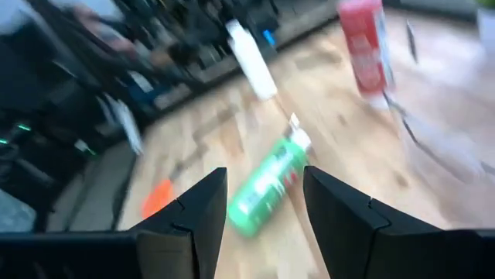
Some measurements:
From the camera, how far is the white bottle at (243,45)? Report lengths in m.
Roughly 0.511 m.
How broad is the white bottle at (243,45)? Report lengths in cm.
I'd say 4.9 cm.
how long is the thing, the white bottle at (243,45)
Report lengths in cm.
Roughly 18.0 cm.
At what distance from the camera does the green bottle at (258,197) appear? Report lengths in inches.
Close to 12.2 in.
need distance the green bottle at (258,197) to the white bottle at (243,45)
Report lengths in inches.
I'd say 13.0 in.
